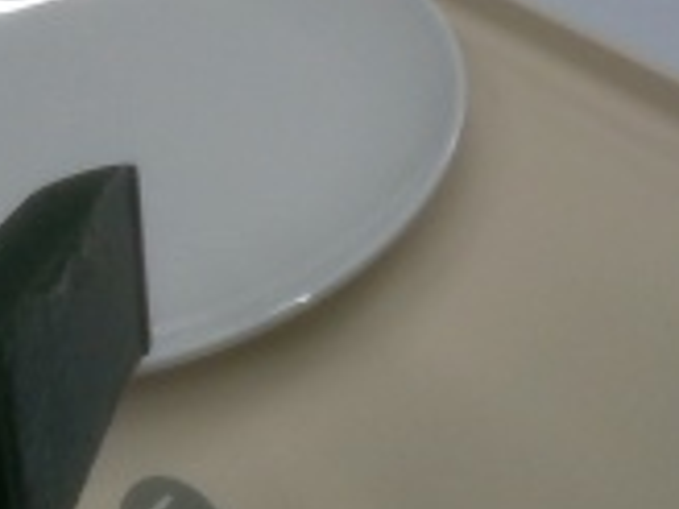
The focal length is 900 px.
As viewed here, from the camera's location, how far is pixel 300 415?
0.677 ft

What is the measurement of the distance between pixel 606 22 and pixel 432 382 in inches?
6.30

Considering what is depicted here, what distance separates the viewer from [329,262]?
23.0 centimetres

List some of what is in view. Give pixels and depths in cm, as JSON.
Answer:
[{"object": "tray", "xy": [556, 266], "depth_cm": 23.3}, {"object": "plate", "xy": [101, 117], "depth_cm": 27.5}]

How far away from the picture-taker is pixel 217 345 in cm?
20.9

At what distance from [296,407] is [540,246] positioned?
0.256 feet

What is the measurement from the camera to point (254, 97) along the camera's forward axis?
11.00 inches

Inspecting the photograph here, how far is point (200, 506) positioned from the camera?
19.3cm

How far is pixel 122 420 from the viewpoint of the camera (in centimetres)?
20.7

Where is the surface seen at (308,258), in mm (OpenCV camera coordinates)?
(-8, 1, 233)

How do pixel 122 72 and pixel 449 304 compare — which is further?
pixel 122 72

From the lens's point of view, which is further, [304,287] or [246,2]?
[246,2]

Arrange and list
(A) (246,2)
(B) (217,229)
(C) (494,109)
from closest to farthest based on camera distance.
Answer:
(B) (217,229) → (C) (494,109) → (A) (246,2)

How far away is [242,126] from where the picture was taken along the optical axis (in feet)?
0.89

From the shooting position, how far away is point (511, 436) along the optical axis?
7.96 inches

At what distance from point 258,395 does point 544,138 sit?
0.381 ft

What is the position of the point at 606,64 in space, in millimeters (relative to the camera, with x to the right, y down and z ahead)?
(84, -60, 275)
